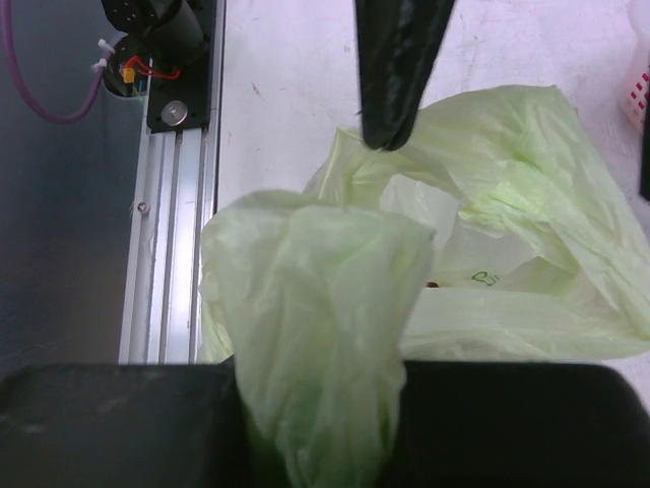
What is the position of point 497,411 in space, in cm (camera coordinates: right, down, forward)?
(1.3, 1.3, 3.1)

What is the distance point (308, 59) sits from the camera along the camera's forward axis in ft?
1.40

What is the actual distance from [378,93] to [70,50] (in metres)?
0.58

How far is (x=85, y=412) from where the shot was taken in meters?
0.03

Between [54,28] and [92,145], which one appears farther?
[54,28]

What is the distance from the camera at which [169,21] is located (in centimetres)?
38.3

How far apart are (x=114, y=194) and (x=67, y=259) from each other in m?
0.08

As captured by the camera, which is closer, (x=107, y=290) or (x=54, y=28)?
(x=107, y=290)

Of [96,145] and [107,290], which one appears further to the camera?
[96,145]

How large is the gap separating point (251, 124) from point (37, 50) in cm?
31.7

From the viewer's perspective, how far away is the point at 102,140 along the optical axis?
0.45m

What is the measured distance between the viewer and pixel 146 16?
0.36 meters

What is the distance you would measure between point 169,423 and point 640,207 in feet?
1.37

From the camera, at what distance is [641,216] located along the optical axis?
0.33 meters

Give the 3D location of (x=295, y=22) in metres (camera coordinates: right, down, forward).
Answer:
(-0.031, -0.245, 0.443)

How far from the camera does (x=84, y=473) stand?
2.8 centimetres

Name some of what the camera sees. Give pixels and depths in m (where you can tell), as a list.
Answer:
- aluminium rail (168, 234): 0.401 m
- bag (325, 295)

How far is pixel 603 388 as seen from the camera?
0.104ft
